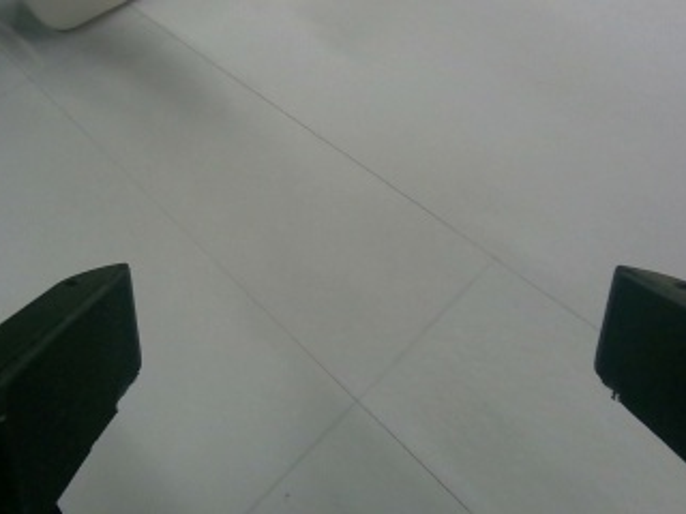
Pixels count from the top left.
**Question:** Can you tell if the point at (361, 444) is closer to the camera than the point at (279, 63)?
**Answer:** yes

**Question:** In the actual world, the point at (50, 112) is how far from the point at (279, 63)?
**Answer:** 15.0 centimeters

**Question:** I want to know how far the point at (393, 52) is from the camera.
**Answer:** 30.0 centimeters

**Question:** Of the point at (522, 356) and the point at (50, 112), which is a longer way from the camera?
**Answer:** the point at (50, 112)

**Question:** Hey, which is nearer the camera, the point at (397, 153) or the point at (464, 435)?
**Answer:** the point at (464, 435)

**Question:** How far is the point at (393, 52) away from the point at (522, 356)?
**Answer:** 20.6 centimeters

